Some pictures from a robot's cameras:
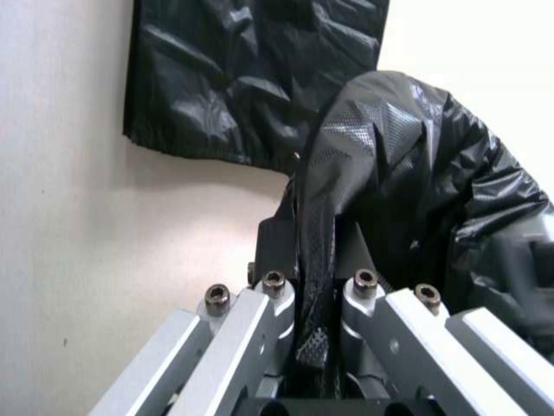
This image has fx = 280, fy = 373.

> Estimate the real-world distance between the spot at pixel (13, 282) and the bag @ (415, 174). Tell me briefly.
43.4 cm or so.
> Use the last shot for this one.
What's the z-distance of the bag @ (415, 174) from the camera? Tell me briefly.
It's roughly 15.1 cm from the lens.
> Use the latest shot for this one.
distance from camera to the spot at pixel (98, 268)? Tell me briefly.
I'd estimate 36.7 cm.
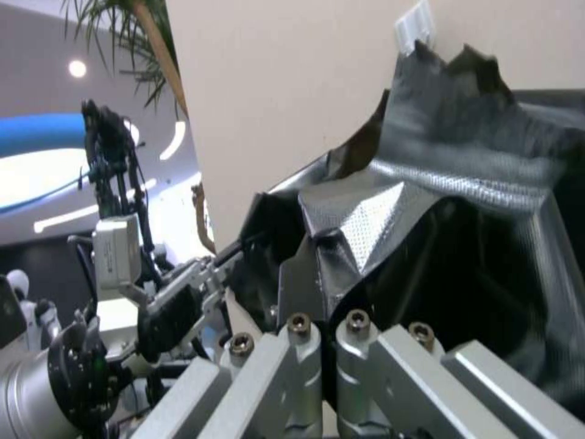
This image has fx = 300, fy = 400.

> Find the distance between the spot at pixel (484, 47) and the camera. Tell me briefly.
About 33.9 cm from the camera.
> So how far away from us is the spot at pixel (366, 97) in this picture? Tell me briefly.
The camera is 44.1 cm from the spot at pixel (366, 97).
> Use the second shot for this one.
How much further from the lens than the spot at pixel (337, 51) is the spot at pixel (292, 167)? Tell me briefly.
The gap is 9.5 cm.
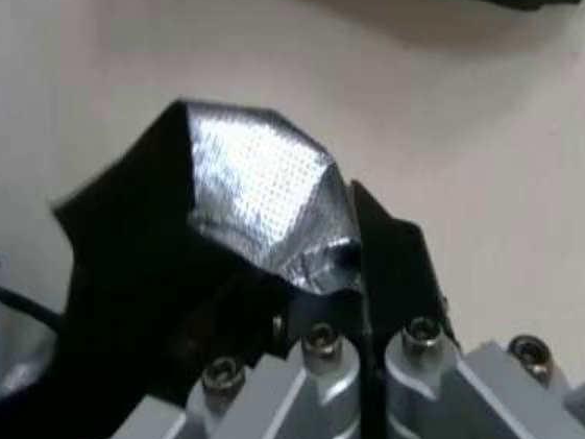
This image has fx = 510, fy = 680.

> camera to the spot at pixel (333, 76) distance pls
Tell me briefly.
38.3 cm or so.
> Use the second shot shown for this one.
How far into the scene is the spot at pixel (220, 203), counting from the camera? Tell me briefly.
Looks like 74.1 cm.
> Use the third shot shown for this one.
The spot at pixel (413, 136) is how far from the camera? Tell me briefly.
The camera is 38.4 cm from the spot at pixel (413, 136).
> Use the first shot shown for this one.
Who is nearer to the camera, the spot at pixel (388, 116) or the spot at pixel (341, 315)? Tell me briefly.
I'd say the spot at pixel (341, 315).
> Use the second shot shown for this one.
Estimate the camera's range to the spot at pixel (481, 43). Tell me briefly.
The camera is 34.0 cm from the spot at pixel (481, 43).
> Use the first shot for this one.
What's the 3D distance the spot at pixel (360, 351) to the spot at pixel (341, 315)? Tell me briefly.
Roughly 1.1 cm in a straight line.
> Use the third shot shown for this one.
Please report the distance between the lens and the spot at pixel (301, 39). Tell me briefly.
It's about 37.9 cm away.
